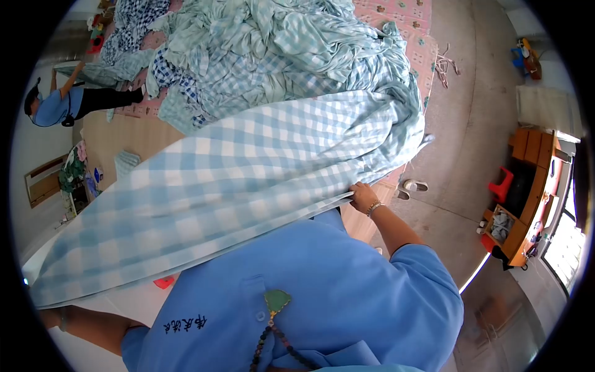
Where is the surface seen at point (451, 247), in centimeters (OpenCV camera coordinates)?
(173.2, 70.2, 157.5)

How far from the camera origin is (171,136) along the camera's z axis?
4.768 feet

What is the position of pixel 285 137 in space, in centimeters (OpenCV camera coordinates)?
(-4.4, -15.4, 58.2)

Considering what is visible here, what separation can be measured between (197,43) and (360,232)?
5.948 ft

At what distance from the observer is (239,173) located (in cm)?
38.9

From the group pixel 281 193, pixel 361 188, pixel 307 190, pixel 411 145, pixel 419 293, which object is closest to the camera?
pixel 419 293

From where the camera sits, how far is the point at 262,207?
1.125ft

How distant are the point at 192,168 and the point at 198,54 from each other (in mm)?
1075

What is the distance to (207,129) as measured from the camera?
14.31 inches

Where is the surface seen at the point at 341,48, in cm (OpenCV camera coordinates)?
(21.2, -69.9, 76.3)

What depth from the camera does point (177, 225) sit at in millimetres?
224

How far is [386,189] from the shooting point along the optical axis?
1248mm

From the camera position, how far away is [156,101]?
1265mm

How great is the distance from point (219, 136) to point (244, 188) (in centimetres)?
13.2

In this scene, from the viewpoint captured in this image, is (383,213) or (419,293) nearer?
(419,293)

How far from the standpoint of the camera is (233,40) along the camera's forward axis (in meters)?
0.78

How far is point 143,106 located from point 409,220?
2.81m

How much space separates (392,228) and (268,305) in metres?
0.39

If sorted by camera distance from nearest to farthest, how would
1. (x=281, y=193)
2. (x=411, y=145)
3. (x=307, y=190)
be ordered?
(x=281, y=193) → (x=307, y=190) → (x=411, y=145)

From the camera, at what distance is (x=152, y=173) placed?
24.5 cm

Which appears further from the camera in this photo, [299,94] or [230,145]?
[299,94]

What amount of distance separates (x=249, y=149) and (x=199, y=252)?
314mm

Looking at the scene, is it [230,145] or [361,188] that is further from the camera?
[361,188]
